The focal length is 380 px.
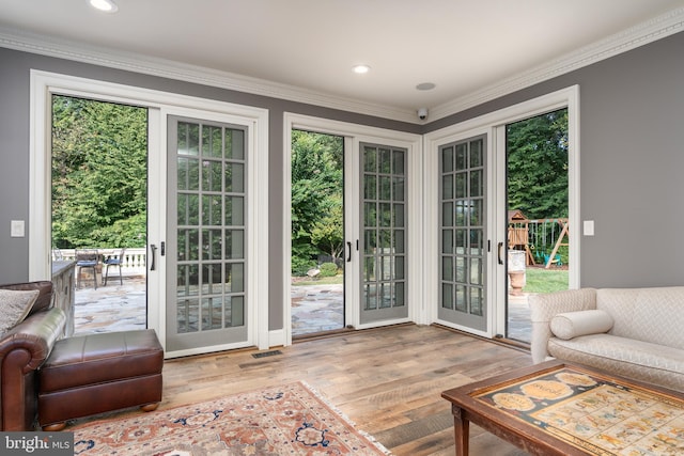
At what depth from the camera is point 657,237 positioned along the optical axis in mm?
2656

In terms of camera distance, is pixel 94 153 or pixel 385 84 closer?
pixel 385 84

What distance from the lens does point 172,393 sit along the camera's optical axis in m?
2.60

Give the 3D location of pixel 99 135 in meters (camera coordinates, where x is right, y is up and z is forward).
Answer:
(-5.50, 2.11, 8.57)

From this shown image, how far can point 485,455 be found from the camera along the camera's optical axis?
1.88m

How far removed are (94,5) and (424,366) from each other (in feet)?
11.6

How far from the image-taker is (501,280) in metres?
3.90

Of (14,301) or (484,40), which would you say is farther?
(484,40)

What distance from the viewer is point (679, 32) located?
2551 millimetres

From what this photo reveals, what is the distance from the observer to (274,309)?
375cm

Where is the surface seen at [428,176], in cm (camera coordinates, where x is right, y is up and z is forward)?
(106, 63, 464)

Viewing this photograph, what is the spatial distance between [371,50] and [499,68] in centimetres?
125

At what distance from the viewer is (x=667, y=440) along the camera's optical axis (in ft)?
4.21

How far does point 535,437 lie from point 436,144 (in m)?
3.79

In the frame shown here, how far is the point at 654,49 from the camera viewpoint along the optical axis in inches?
106

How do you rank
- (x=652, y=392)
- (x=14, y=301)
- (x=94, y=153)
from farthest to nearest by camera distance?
(x=94, y=153) > (x=14, y=301) > (x=652, y=392)

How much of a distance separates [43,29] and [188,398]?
2.83 metres

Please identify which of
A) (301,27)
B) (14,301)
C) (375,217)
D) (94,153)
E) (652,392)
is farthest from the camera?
(94,153)

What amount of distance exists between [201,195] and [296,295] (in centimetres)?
378

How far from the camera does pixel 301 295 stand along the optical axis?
6906 millimetres

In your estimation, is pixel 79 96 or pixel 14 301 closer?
pixel 14 301

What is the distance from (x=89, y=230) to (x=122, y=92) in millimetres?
7080

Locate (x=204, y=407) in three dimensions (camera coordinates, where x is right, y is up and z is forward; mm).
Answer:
(-861, -1126, 2365)
